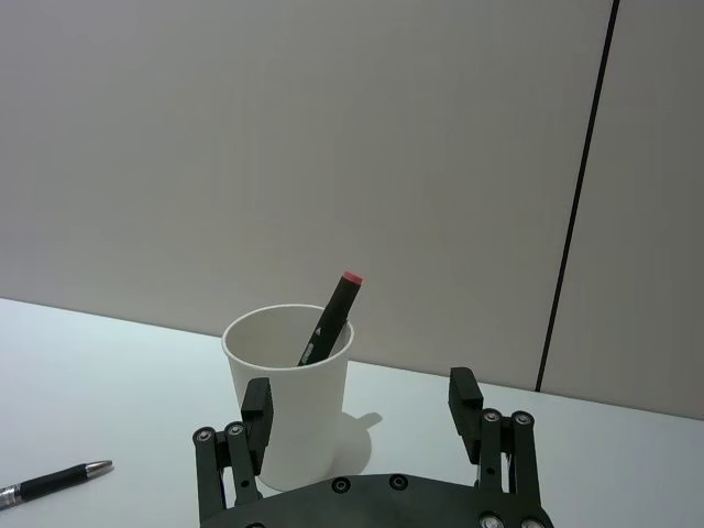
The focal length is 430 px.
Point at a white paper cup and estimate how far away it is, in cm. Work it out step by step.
Pixel: (265, 341)
Opposite edges: (278, 304), (325, 473)
Size in pixels = √((325 − 278)² + (473 − 304)²) = 175 px
Real size ≈ 12.6 cm
Depth = focal length × real size / size in pixels = 430 × 12.6 / 175 = 31.0 cm
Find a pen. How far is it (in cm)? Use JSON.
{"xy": [40, 486], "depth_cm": 29.7}
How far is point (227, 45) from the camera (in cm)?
38.0
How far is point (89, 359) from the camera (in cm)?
45.3
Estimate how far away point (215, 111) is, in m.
0.405
